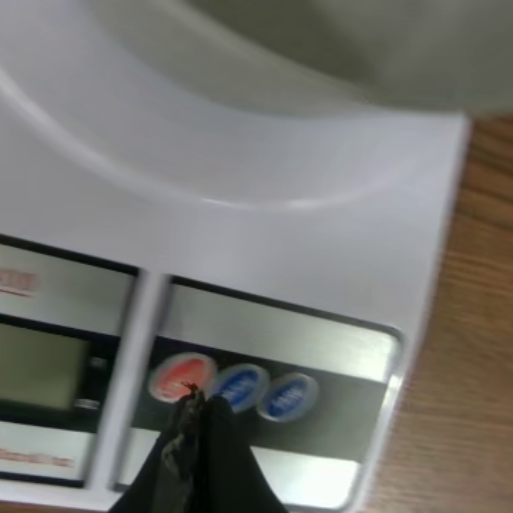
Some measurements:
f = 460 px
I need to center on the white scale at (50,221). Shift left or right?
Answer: Left.
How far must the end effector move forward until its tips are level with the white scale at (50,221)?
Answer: 2.5 cm.
